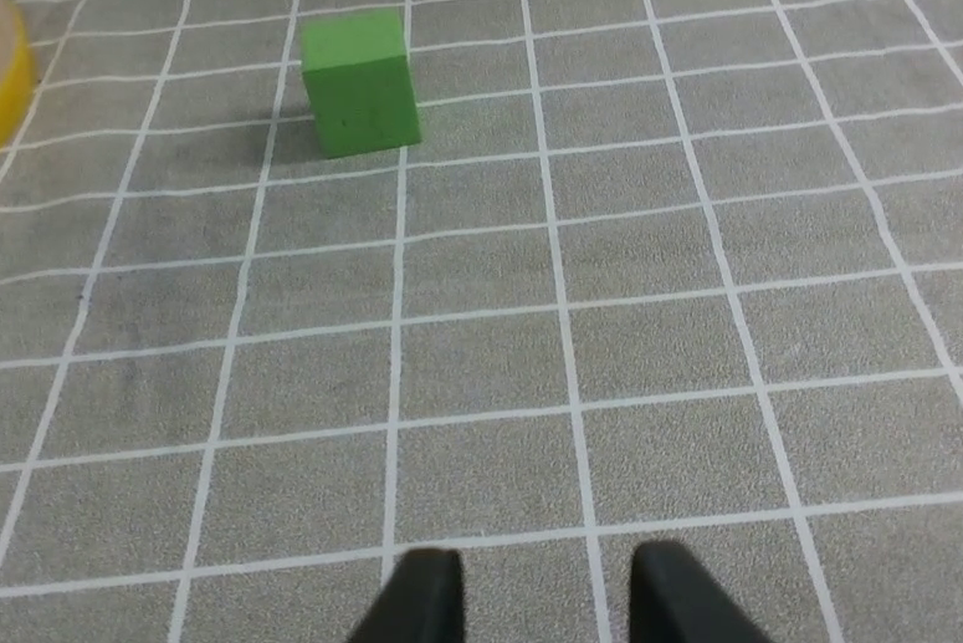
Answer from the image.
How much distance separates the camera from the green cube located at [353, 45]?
39cm
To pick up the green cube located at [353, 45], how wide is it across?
4cm
